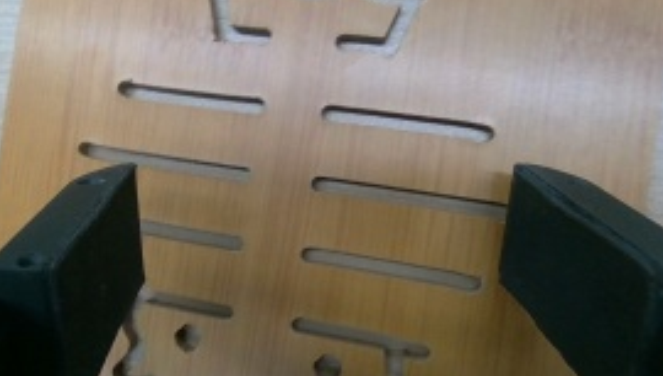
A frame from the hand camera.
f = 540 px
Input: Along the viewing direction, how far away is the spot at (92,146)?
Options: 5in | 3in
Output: 5in
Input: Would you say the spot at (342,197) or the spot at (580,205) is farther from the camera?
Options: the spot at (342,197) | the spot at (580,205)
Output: the spot at (342,197)
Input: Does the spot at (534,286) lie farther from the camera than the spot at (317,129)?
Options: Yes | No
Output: No
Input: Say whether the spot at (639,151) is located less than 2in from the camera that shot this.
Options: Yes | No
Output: No
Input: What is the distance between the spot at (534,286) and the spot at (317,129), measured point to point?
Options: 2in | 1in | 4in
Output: 2in
